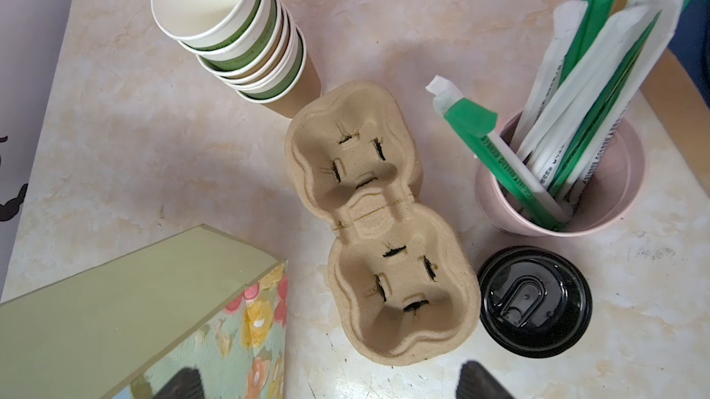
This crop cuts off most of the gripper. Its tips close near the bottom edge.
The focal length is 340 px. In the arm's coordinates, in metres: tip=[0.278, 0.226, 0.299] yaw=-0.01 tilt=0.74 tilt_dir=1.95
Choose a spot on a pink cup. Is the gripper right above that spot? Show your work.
Pink cup: pixel (610, 193)
Going straight down, the gripper lands at: (405, 302)
Error right in the image ~ 0.156 m
Error up in the image ~ 0.078 m
Image right, in the arm's axes = (cos(yaw), sin(yaw)) = (cos(-0.01), sin(-0.01)) = (1.000, -0.010)
Image up, in the arm's axes = (-sin(yaw), cos(yaw)) = (0.010, 1.000)
Move = error right * image right + error up * image up = 0.156 * (1.000, -0.010) + 0.078 * (0.010, 1.000) = (0.157, 0.076) m
Target = tip + move = (0.278, 0.226) + (0.157, 0.076) = (0.435, 0.302) m
Length of the move = sqrt(0.157**2 + 0.076**2) = 0.174 m
Lined up (within 0.02 m)? 0.174 >= 0.02, so no
